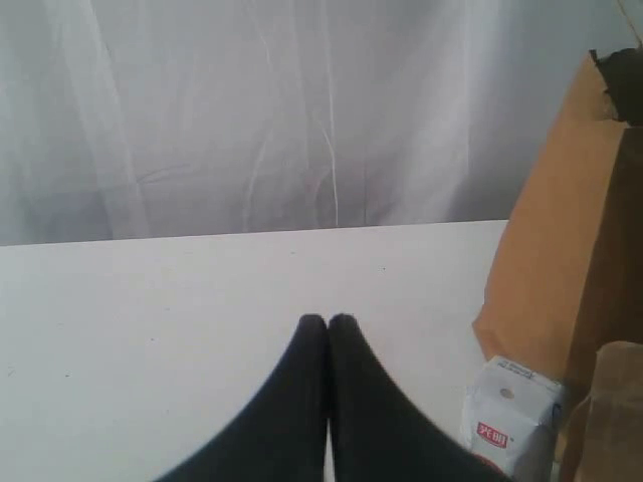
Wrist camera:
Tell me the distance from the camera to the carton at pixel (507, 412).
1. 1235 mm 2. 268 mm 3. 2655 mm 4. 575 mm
2.
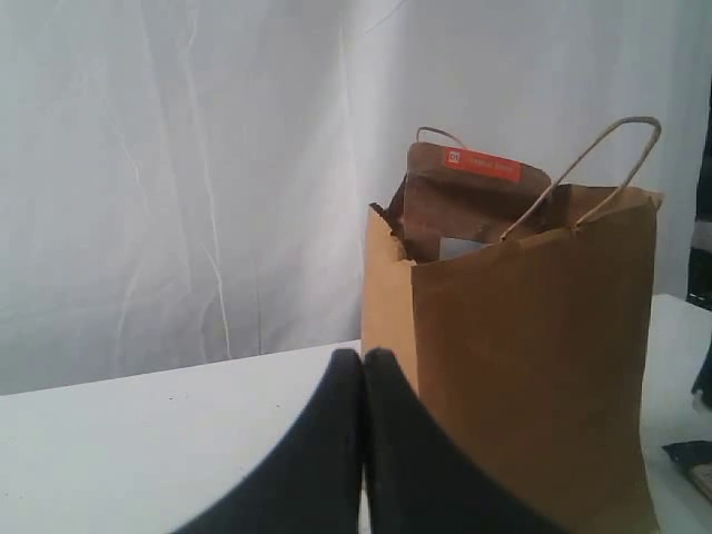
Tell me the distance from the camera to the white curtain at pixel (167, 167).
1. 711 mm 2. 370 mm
1.
